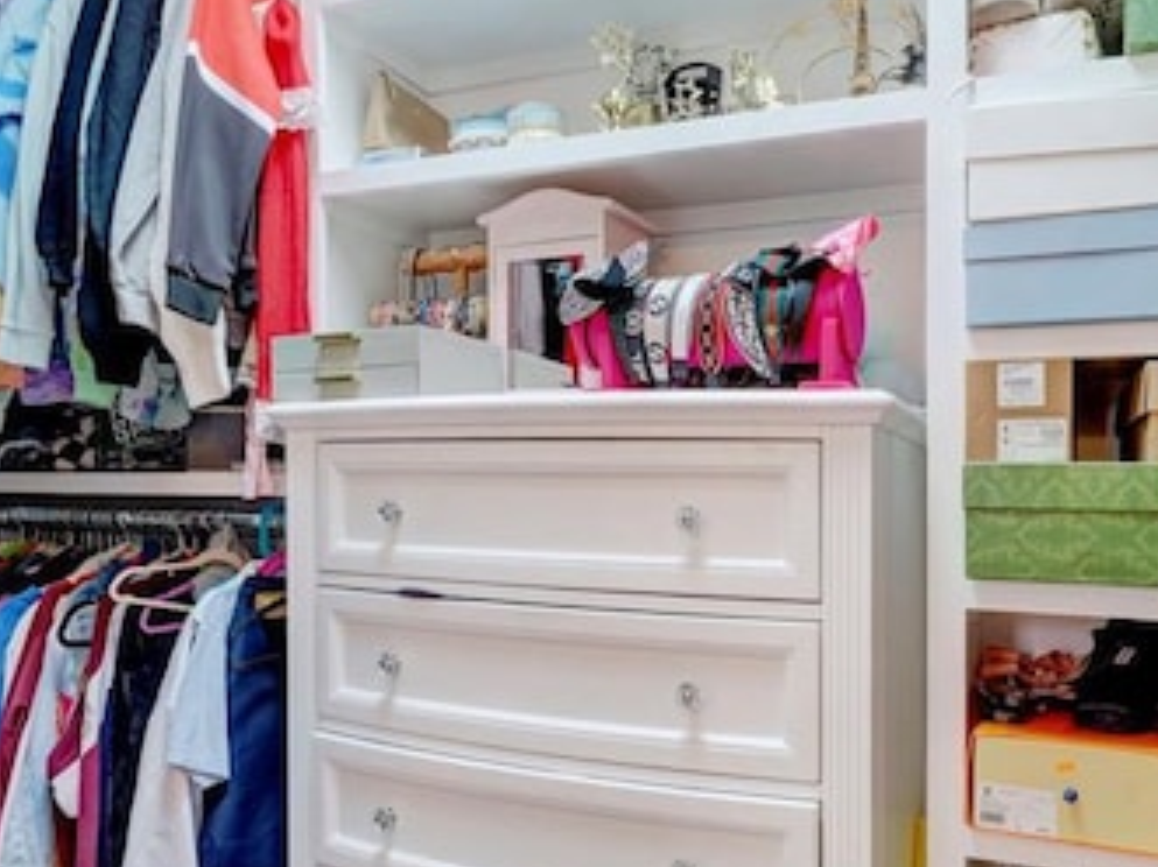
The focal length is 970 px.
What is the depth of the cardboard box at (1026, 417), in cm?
121.5
